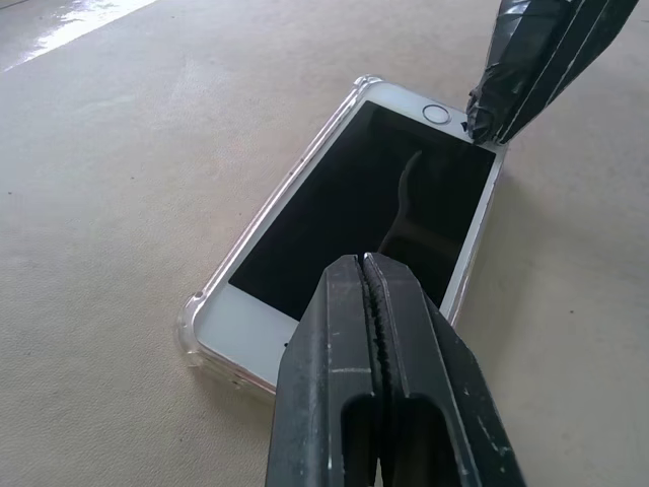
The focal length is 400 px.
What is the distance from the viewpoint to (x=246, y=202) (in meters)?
0.127

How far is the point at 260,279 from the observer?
4.33 inches

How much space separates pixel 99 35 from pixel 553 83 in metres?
0.180

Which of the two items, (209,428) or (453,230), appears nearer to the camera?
(209,428)

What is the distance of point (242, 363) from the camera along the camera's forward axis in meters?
0.094

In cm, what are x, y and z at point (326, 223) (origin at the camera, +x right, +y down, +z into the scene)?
(0.0, -0.7, 12.3)

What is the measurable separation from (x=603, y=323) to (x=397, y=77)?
129 millimetres

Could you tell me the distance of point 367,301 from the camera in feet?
0.249

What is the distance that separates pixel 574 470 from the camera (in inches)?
3.65

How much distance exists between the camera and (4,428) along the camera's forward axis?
83 millimetres

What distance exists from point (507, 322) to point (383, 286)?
57 mm

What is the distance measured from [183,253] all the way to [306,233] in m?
0.036

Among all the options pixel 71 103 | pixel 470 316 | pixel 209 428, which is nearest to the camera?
pixel 209 428

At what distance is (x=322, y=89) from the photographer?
0.169 m

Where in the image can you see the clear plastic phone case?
[192,319]

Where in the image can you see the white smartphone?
[360, 219]

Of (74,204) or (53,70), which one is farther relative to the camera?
(53,70)

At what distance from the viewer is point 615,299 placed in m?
0.124

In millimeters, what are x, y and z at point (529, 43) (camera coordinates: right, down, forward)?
(59, -58, 114)
